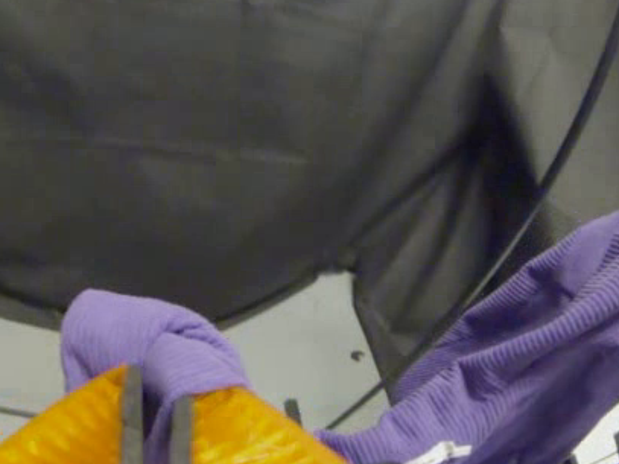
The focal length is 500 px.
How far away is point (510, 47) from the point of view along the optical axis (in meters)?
0.984

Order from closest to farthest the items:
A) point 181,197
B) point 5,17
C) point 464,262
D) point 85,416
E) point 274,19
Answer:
point 85,416, point 5,17, point 274,19, point 181,197, point 464,262

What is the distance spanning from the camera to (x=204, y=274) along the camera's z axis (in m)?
1.322

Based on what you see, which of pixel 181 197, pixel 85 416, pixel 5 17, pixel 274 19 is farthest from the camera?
pixel 181 197

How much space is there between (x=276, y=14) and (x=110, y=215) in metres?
0.655

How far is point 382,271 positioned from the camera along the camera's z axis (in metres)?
1.643

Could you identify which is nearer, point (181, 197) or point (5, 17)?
point (5, 17)

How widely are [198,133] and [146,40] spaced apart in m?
0.264

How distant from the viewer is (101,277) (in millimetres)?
1213

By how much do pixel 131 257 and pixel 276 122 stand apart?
539 millimetres

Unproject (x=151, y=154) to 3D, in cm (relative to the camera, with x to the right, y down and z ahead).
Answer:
(-35.0, -19.4, 102.4)

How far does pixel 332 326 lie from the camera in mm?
1525

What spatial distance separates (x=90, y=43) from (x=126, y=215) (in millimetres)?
481

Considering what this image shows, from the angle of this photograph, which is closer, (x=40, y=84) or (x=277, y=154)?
(x=40, y=84)

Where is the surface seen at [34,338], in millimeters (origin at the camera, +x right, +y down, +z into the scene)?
(-675, 353, 1102)

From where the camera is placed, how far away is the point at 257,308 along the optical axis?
1.503 m

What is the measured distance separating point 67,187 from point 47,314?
0.448 m

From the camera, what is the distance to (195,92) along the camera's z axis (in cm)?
96.4

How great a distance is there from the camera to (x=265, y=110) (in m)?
1.048

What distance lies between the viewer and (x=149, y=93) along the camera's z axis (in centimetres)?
93.2

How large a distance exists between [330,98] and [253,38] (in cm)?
25.1

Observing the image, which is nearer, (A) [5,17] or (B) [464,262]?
(A) [5,17]

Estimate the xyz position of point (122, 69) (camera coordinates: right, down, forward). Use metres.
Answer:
(-0.373, -0.373, 0.878)
